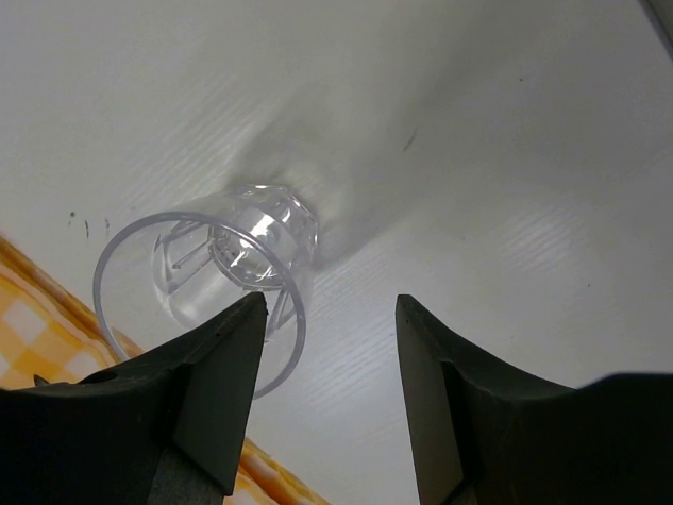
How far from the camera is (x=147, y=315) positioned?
0.883 feet

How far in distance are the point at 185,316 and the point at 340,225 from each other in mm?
118

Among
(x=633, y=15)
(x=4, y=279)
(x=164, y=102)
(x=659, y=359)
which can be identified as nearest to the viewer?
(x=633, y=15)

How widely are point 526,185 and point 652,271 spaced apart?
0.283 ft

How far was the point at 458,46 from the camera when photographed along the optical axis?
0.631 feet

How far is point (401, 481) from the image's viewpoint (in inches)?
11.69

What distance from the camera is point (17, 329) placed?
0.910 feet

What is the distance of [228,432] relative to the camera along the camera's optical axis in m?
0.104

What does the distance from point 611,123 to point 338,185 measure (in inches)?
5.39

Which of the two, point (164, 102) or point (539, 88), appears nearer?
point (539, 88)

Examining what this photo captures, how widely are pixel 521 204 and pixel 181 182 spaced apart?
0.605 feet

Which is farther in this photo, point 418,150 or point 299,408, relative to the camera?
point 299,408

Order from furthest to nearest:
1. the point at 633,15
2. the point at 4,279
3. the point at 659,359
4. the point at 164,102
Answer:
the point at 4,279
the point at 659,359
the point at 164,102
the point at 633,15

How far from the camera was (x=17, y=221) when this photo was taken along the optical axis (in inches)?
10.05

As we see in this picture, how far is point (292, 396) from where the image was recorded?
0.279 m

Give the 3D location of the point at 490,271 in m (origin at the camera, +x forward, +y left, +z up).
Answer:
(0.230, -0.086, -0.011)

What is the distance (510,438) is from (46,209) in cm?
28.3

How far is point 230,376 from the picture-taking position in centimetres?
10.5

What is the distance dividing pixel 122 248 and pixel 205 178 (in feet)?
0.238

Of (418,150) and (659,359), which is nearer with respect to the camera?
(418,150)

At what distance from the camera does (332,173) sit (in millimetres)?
221

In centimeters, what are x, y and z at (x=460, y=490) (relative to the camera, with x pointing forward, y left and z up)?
(7.1, -2.1, -4.1)

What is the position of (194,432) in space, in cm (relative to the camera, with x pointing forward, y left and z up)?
(8.1, 2.7, -3.5)
